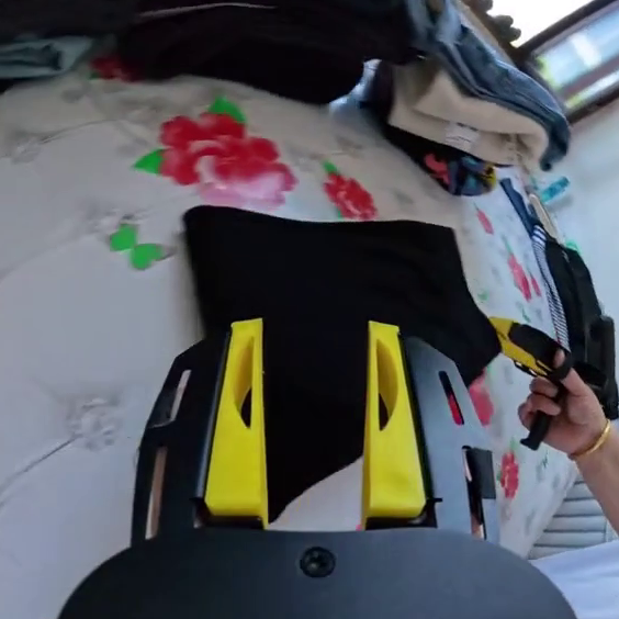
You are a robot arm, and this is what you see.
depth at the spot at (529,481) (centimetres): 46.8
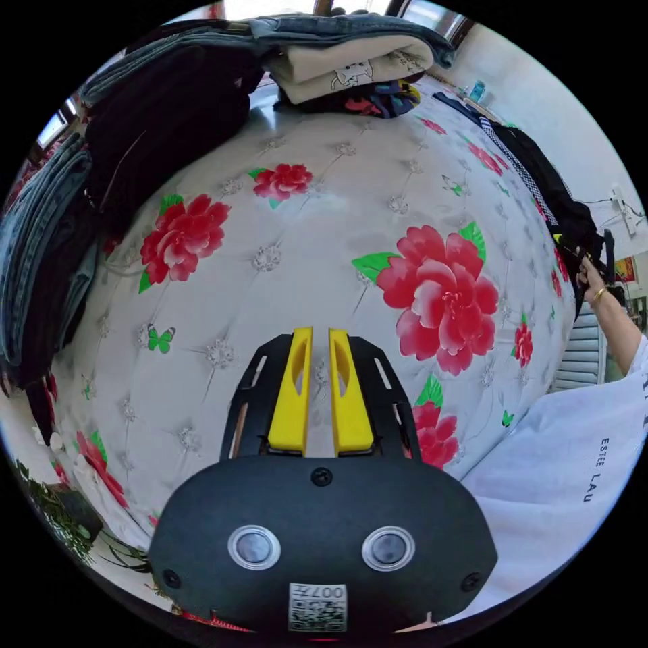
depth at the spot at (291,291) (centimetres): 22.7
